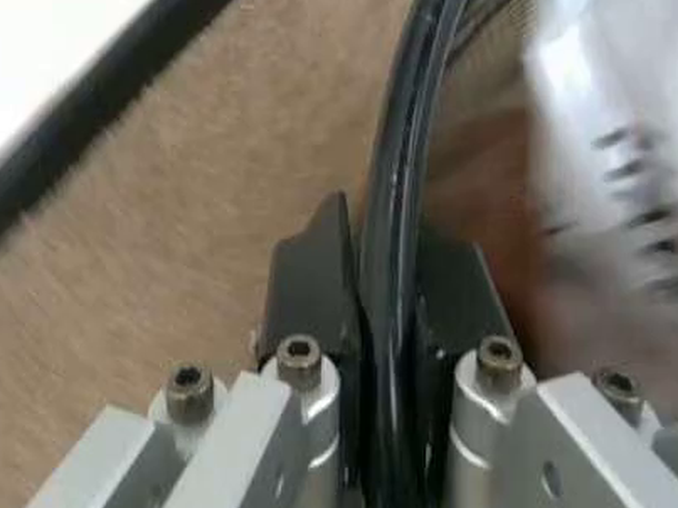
In this image, the depth of the spot at pixel (121, 123) is roughly 0.402 m.
In camera coordinates, the spot at pixel (153, 216) has a depth of 0.390 m.
Relative to the camera, the spot at pixel (367, 15) sits at a depth of 0.436 m.
The spot at pixel (169, 142) and the spot at pixel (367, 15) sit about 0.174 m from each other.
